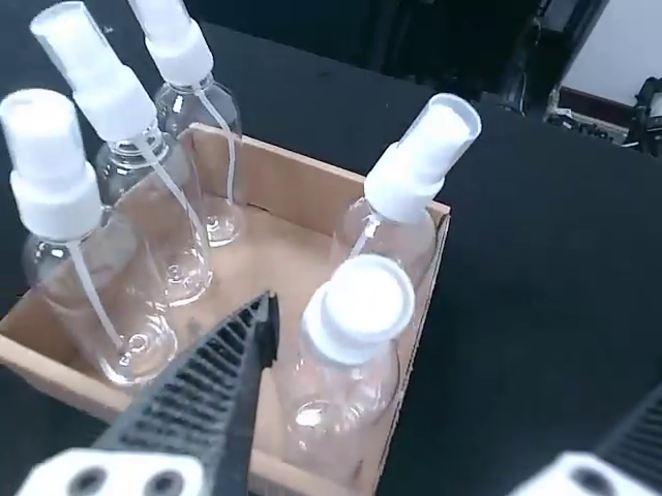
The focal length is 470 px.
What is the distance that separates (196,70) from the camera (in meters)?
0.20

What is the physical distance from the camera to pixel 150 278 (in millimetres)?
193

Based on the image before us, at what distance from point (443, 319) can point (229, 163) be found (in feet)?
0.47

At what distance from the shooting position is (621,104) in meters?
1.34

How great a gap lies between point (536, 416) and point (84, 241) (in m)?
0.21

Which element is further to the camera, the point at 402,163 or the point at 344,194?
the point at 344,194

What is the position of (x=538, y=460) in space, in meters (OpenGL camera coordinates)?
(0.098, -0.100, -0.217)

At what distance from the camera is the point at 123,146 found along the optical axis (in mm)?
175

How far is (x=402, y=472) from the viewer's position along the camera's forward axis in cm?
21.0

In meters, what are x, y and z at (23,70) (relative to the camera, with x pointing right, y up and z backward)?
(-0.237, 0.135, -0.368)

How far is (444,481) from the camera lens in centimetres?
20.9

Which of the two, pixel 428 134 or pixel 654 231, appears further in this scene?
pixel 654 231

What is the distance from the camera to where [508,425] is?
225 mm

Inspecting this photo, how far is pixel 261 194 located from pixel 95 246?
0.13 meters

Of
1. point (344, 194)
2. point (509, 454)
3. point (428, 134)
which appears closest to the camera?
point (428, 134)

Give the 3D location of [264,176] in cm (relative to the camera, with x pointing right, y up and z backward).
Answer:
(-3.5, 3.8, -26.9)

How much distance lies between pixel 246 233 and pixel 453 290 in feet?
0.41

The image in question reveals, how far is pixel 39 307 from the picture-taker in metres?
0.20

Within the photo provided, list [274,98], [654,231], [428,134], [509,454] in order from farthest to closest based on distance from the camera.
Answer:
[274,98], [654,231], [509,454], [428,134]

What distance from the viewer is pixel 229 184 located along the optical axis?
0.27 meters

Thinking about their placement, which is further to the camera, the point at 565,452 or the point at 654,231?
the point at 654,231

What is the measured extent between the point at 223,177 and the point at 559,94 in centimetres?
145.1

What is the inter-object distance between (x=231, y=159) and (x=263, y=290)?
2.86 inches
